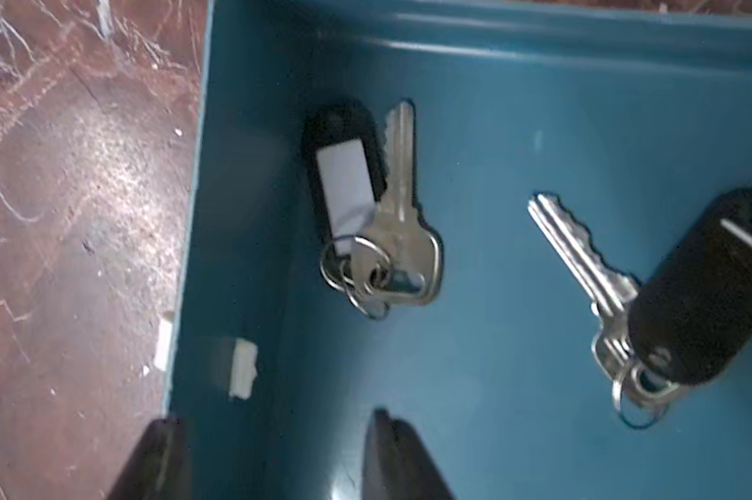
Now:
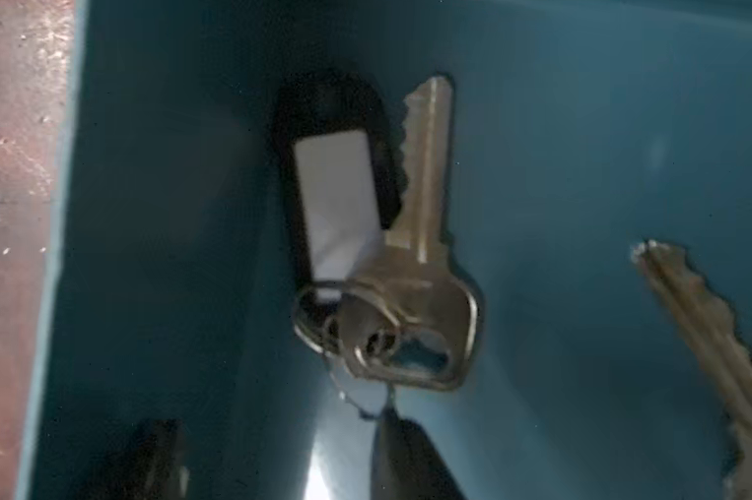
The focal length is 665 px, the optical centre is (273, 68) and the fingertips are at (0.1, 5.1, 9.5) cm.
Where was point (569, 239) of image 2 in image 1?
[492, 200]
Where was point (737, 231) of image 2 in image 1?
[595, 185]
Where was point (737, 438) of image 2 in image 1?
[598, 313]
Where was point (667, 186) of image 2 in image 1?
[552, 162]
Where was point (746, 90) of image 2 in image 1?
[588, 99]
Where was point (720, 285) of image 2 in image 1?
[581, 217]
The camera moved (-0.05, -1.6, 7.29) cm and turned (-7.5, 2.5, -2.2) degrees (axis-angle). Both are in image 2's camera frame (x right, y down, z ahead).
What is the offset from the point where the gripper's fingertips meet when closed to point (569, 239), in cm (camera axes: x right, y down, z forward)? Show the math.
In image 1: (492, 200)
Lens distortion: small
Corrected for the turn = (492, 200) rotated by (7.5, -2.5, 2.2) degrees = (453, 118)
Parallax in y = 118 - 239 = -121 px
Pixels from centre = 118 - 68 = 50 px
Depth = (focal length × move down - pixels from centre × move ahead) / parallax = (665 × (-1.6) - 50 × 7.29) / (-121) = (-1064 - 364.5) / (-121) = -1428.5 / (-121) = 11.8 cm
Right of the camera ≈ 5.2 cm
Down from the camera ≈ 2.8 cm
From the fingertips = (right, down, depth) - fingertips = (5.2, 2.8, 11.8) - (0.1, 5.1, 9.5) = (5.1, -2.3, 2.3) cm
If I closed now, would that point be between the fingertips? no
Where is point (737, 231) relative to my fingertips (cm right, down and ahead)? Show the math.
In image 1: (595, 185)
Lens distortion: small
Corrected for the turn = (595, 185) rotated by (7.5, -2.5, 2.2) degrees = (552, 107)
Parallax in x = 552 - 737 = -185 px
Pixels from centre = 552 - 273 = 279 px
Depth = (focal length × move right - pixels from centre × move ahead) / parallax = (665 × (-0.05) - 279 × 7.29) / (-185) = (-33.25 - 2033.91) / (-185) = -2067.16 / (-185) = 11.2 cm
Right of the camera = (x - centre x) × depth / focal length = (737 - 273) × 11.2 / 665 = 7.8 cm
Down from the camera = (y - centre y) × depth / focal length = (231 - 68) × 11.2 / 665 = 2.7 cm
From the fingertips = (right, down, depth) - fingertips = (7.8, 2.7, 11.2) - (0.1, 5.1, 9.5) = (7.7, -2.4, 1.7) cm
If I closed now, would that point be between the fingertips? no
